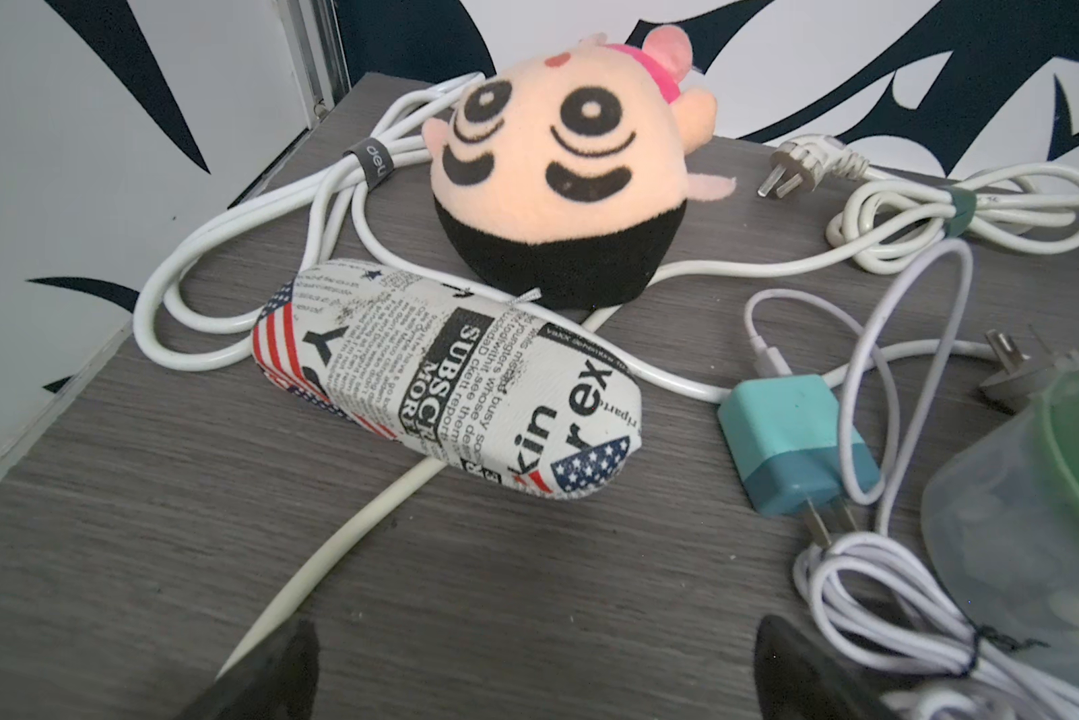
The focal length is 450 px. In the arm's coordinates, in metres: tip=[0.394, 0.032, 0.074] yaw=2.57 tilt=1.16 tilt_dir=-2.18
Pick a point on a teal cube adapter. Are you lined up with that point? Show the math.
Teal cube adapter: at (791, 448)
Spot straight below the gripper: (509, 689)
Offset right in the image ≈ 0.100 m
Offset up in the image ≈ 0.068 m
Image right, in the arm's axes = (cos(yaw), sin(yaw)) = (cos(2.57), sin(2.57)) = (-0.841, 0.541)
Image up, in the arm's axes = (-sin(yaw), cos(yaw)) = (-0.541, -0.841)
Move = offset right · image right + offset up · image up = 0.100 · (-0.841, 0.541) + 0.068 · (-0.541, -0.841) = (-0.121, -0.003) m
Goal = tip + move = (0.394, 0.032) + (-0.121, -0.003) = (0.273, 0.029) m
Distance to move = √((-0.121)² + (-0.003)²) = 0.121 m
Lined up (within 0.02 m)? 0.121 ≥ 0.02, so no
